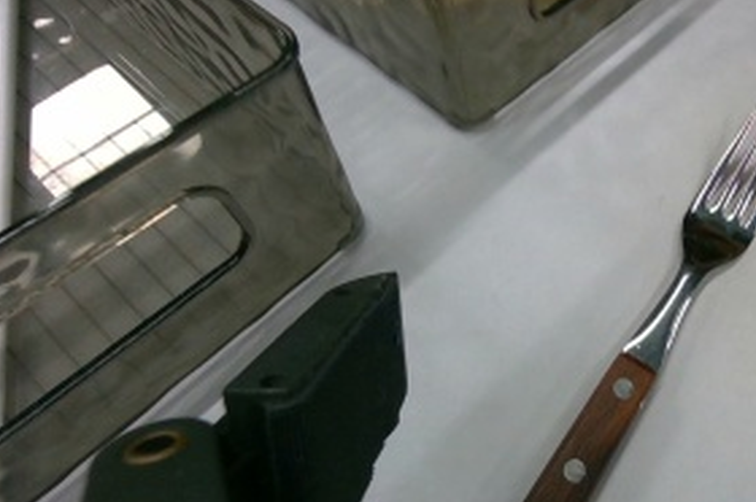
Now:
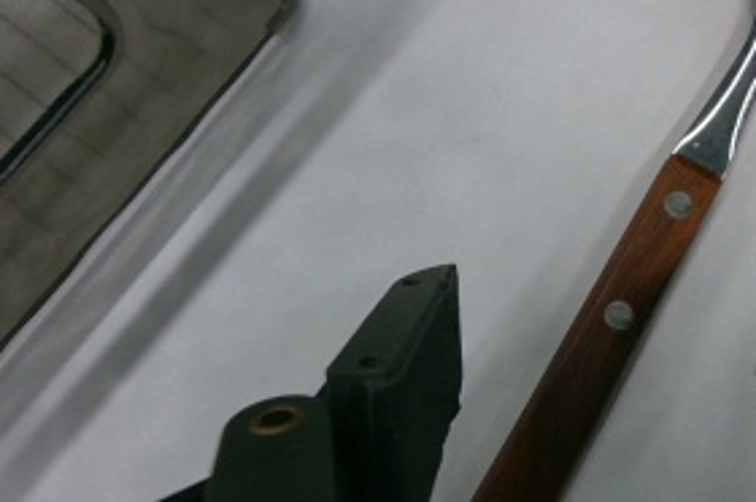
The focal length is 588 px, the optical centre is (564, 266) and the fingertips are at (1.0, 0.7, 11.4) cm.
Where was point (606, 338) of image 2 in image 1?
[564, 490]
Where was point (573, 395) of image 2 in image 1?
out of view
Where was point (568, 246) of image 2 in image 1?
[539, 418]
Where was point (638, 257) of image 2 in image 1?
[592, 426]
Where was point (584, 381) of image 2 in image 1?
out of view
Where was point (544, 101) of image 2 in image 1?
[529, 309]
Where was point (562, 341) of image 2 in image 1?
[528, 494]
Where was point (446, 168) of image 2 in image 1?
[453, 353]
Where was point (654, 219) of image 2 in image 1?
[605, 398]
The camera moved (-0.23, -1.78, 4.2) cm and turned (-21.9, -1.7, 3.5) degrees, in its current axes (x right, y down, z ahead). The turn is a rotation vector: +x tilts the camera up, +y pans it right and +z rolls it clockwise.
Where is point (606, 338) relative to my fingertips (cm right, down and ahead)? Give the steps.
Match in image 1: (564, 490)
Lens distortion: small
Corrected for the turn = (564, 490) rotated by (21.9, 1.7, -3.5) degrees = (587, 255)
Parallax in y = 255 - 338 = -83 px
Pixels from centre = 255 - 266 = -11 px
Depth = (focal length * move down - pixels from centre * move ahead) / parallax = (588 * (-1.78) - (-11) * 4.2) / (-83) = (-1046.64 - (-46.2)) / (-83) = -1000.44 / (-83) = 12.1 cm
Right of the camera = (x - centre x) * depth / focal length = (606 - 564) * 12.1 / 588 = 0.9 cm
Down from the camera = (y - centre y) * depth / focal length = (338 - 266) * 12.1 / 588 = 1.5 cm
From the fingertips = (right, down, depth) - fingertips = (0.9, 1.5, 12.1) - (1.0, 0.7, 11.4) = (-0.1, 0.8, 0.7) cm
Between the fingers? yes
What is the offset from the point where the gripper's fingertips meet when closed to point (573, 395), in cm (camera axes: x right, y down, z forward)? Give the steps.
Match in image 1: out of view, so can't triangulate
Depth by eye ≈ 12.2 cm
Right of the camera = (x - centre x) * depth / focal length = (573 - 564) * 12.2 / 588 = 0.2 cm
Down from the camera = (y - centre y) * depth / focal length = (395 - 266) * 12.2 / 588 = 2.7 cm
From the fingertips = (right, down, depth) - fingertips = (0.2, 2.7, 12.2) - (1.0, 0.7, 11.4) = (-0.8, 2.0, 0.8) cm
Between the fingers? no
